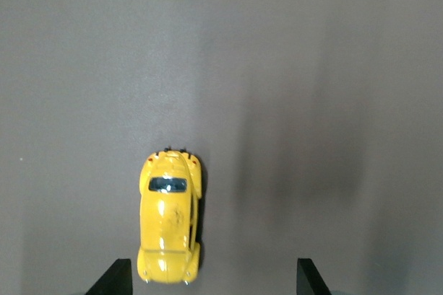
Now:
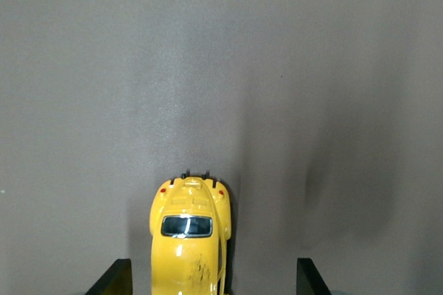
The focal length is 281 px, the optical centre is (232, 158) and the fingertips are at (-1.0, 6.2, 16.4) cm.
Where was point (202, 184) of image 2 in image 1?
[180, 156]
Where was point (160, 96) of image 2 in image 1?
[149, 87]
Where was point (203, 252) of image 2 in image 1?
[179, 203]
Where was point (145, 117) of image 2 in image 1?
[137, 104]
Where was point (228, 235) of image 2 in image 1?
[199, 195]
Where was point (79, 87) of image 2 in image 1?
[85, 78]
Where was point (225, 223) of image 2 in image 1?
[197, 185]
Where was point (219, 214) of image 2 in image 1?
[192, 177]
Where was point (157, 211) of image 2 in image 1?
[145, 175]
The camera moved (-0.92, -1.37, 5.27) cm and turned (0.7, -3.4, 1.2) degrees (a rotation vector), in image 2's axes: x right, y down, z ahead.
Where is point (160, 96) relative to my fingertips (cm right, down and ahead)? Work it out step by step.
In image 1: (149, 87)
Lens distortion: small
With the camera's turn undone = (149, 87) rotated by (-0.7, 3.4, -1.2) degrees = (166, 93)
Parallax in x = 166 - 160 = 6 px, too small to triangulate
Depth ≈ 16.0 cm
Right of the camera = (x - centre x) * depth / focal length = (160 - 232) * 16.0 / 281 = -4.1 cm
Down from the camera = (y - centre y) * depth / focal length = (96 - 158) * 16.0 / 281 = -3.5 cm
Offset = (right, down, depth) - fingertips = (-4.1, -3.5, 16.0) - (-1.0, 6.2, 16.4) = (-3.1, -9.7, -0.4) cm
Between the fingers? no
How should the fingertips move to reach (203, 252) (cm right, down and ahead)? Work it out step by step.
In image 1: (179, 203)
Lens distortion: small
With the camera's turn undone = (179, 203) rotated by (-0.7, 3.4, -1.2) degrees = (197, 207)
Parallax in y = 207 - 252 = -45 px
Pixels from centre = 207 - 158 = 49 px
Depth = (focal length * move down - pixels from centre * move ahead) / parallax = (281 * (-1.37) - 49 * 5.27) / (-45) = (-384.97 - 258.23) / (-45) = -643.2 / (-45) = 14.3 cm
Right of the camera = (x - centre x) * depth / focal length = (203 - 232) * 14.3 / 281 = -1.5 cm
Down from the camera = (y - centre y) * depth / focal length = (252 - 158) * 14.3 / 281 = 4.8 cm
Offset = (right, down, depth) - fingertips = (-1.5, 4.8, 14.3) - (-1.0, 6.2, 16.4) = (-0.5, -1.4, -2.1) cm
Between the fingers? maybe
